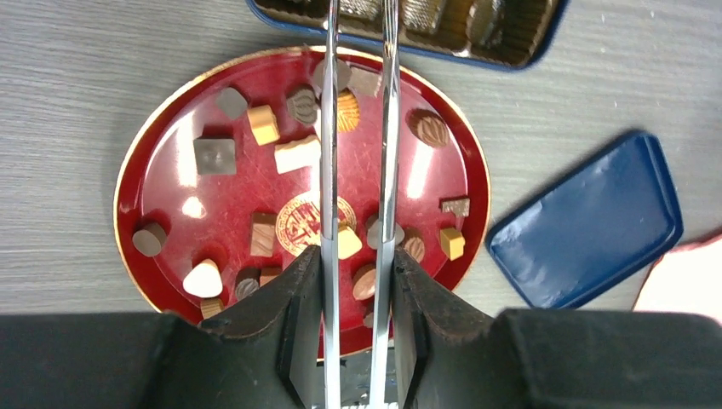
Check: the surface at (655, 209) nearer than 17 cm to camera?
no
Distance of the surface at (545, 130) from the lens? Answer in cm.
32.4 cm
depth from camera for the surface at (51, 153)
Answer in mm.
257 mm
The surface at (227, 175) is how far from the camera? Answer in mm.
288 mm
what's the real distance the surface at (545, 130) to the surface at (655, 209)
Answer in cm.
18.6 cm
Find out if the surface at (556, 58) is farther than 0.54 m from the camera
no
